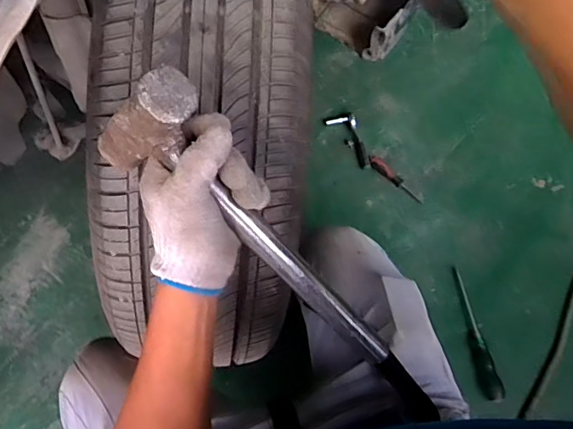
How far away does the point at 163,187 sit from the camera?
372mm

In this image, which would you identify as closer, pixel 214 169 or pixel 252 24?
pixel 214 169

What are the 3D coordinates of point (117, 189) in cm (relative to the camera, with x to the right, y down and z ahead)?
(-15.5, -2.3, 44.4)

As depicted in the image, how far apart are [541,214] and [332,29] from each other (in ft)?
1.904

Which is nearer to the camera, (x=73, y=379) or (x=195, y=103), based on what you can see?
(x=195, y=103)

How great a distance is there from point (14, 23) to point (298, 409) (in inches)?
21.17

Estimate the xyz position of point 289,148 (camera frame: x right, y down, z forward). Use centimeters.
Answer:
(0.3, -6.1, 45.7)

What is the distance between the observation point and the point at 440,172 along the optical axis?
1.120 m

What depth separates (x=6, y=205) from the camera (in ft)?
3.371

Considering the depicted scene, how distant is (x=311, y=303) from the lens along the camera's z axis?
433mm

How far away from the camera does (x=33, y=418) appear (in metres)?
0.869

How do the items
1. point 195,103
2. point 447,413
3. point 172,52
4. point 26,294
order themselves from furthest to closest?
point 26,294 > point 447,413 > point 172,52 > point 195,103

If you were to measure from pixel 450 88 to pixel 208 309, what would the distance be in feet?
3.310

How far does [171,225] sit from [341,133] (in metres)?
0.831

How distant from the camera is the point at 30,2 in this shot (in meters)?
0.291

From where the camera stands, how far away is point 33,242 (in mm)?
1007

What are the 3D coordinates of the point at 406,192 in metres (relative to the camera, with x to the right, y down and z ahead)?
(0.264, -0.050, 1.097)

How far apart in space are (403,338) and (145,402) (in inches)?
14.97

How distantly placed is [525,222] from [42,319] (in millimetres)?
1007

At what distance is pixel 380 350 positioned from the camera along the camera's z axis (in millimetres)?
454

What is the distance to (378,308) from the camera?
2.188 feet

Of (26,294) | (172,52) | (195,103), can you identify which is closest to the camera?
(195,103)

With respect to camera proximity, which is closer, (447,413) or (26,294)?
(447,413)
